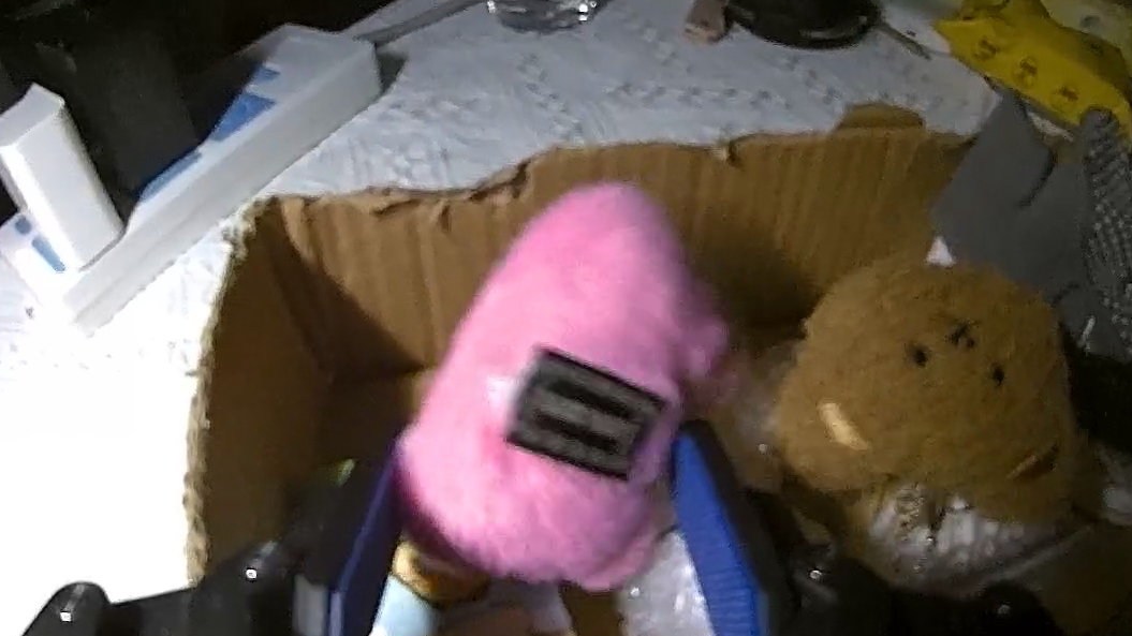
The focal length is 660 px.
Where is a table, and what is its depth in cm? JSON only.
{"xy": [37, 438], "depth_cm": 16.9}
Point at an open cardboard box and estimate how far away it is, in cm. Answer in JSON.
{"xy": [326, 309], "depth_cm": 16.2}
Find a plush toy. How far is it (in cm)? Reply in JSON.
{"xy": [573, 395], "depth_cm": 10.4}
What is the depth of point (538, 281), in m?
0.119
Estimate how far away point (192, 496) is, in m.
0.093
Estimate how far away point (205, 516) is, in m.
0.093
